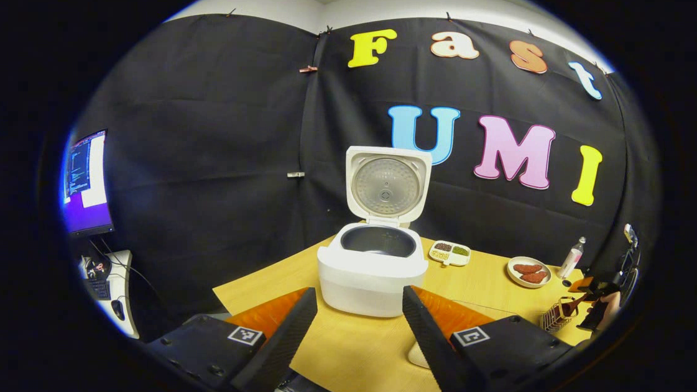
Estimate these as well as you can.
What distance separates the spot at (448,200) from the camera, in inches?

I'd estimate 30.5 in.

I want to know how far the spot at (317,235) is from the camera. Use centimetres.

Depth: 118.1 cm.

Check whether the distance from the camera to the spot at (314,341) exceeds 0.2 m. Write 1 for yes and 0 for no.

1

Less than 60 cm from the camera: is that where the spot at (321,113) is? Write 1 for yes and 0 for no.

0

